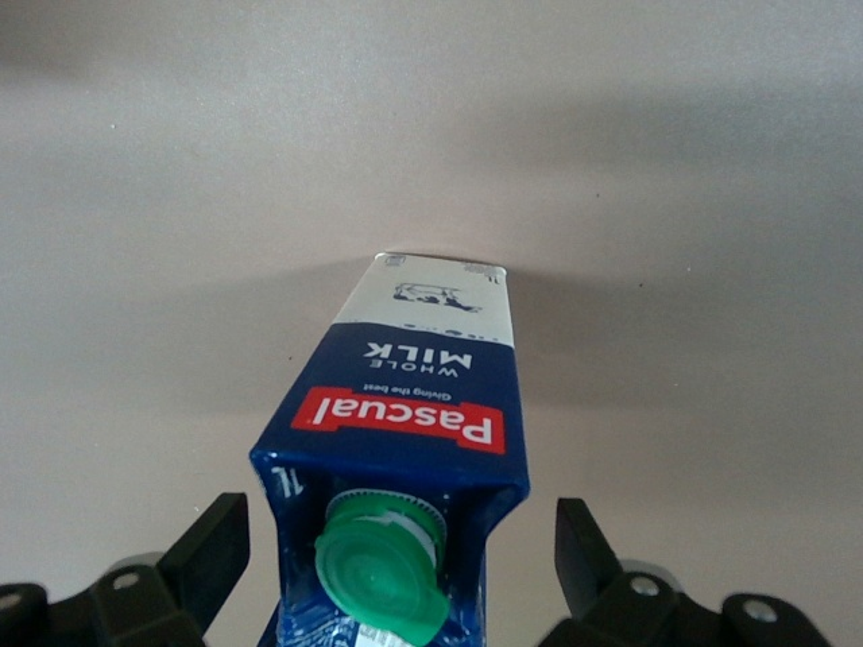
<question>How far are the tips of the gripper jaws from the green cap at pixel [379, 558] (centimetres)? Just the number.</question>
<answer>4.7</answer>
